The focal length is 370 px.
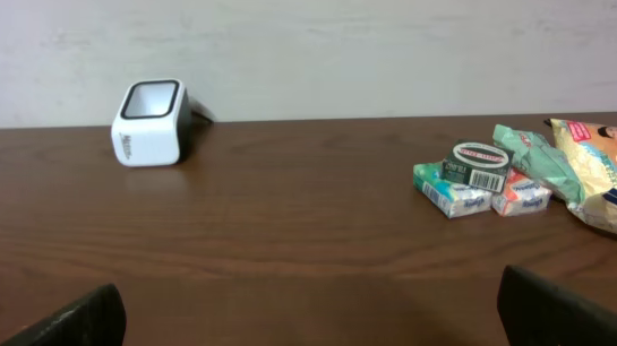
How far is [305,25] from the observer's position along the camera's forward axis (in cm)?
54.3

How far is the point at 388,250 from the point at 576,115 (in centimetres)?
46.6

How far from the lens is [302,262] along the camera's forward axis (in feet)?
1.104

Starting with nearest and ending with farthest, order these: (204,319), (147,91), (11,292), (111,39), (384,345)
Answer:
(384,345) → (204,319) → (11,292) → (147,91) → (111,39)

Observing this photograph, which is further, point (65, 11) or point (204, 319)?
point (65, 11)

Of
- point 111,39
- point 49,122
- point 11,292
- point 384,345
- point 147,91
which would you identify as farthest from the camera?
point 49,122

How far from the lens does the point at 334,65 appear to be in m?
0.573

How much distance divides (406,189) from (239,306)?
0.776 feet

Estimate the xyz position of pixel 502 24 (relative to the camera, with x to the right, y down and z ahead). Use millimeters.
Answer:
(282, -217, 539)

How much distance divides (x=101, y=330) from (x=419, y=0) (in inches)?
22.22

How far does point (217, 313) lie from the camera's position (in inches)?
11.49

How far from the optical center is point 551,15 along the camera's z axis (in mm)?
532

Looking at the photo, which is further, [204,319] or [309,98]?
[309,98]

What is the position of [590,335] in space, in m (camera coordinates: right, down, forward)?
(0.050, 0.029, 0.065)

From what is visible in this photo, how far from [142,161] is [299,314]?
1.072 feet

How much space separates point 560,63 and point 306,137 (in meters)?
0.407

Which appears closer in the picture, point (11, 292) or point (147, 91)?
point (11, 292)

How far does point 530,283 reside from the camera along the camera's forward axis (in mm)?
83

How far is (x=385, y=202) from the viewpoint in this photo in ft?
1.352

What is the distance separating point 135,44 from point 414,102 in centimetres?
45.3

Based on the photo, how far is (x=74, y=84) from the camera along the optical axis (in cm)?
60.0

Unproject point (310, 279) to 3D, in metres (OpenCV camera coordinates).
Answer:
(0.002, 0.093, 0.319)

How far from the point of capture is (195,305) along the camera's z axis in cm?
29.9
